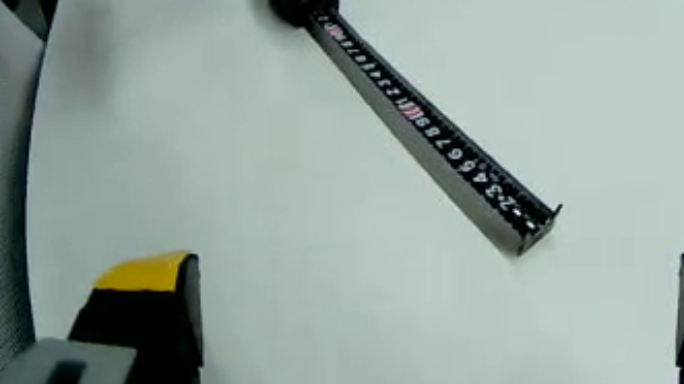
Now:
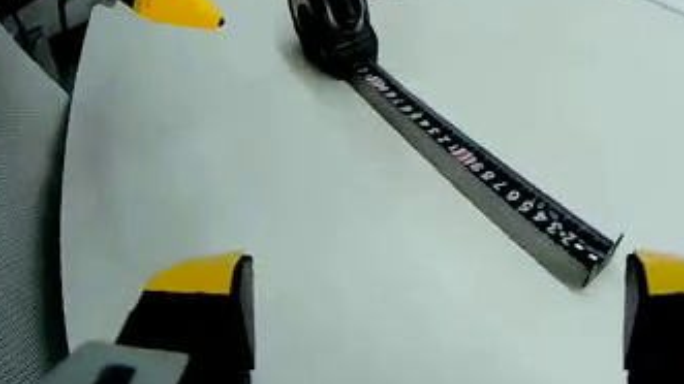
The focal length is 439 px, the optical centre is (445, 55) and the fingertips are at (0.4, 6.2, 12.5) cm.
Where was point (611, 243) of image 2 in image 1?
[550, 211]
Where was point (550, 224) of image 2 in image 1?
[490, 186]
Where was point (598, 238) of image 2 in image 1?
[537, 205]
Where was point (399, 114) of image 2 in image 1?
[353, 64]
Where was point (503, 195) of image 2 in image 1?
[445, 153]
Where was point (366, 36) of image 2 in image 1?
out of view
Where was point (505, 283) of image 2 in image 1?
[439, 244]
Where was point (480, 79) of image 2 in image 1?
[440, 33]
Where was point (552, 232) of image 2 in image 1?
[491, 195]
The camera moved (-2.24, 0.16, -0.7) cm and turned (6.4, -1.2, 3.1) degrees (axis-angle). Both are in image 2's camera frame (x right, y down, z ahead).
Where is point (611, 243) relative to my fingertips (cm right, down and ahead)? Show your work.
Same point in image 1: (550, 211)
Lens distortion: too large to triangulate
Depth ≈ 18.8 cm
Right of the camera ≈ 8.1 cm
Down from the camera ≈ 9.1 cm
From the fingertips = (right, down, depth) - fingertips = (8.1, 9.1, 18.8) - (0.4, 6.2, 12.5) = (7.7, 2.9, 6.3) cm
Between the fingers? no
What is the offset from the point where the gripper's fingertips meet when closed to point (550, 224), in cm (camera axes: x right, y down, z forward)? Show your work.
Same point in image 1: (490, 186)
Lens distortion: too large to triangulate
Depth ≈ 20.2 cm
Right of the camera ≈ 5.2 cm
Down from the camera ≈ 8.4 cm
From the fingertips = (right, down, depth) - fingertips = (5.2, 8.4, 20.2) - (0.4, 6.2, 12.5) = (4.8, 2.2, 7.7) cm
Between the fingers? no
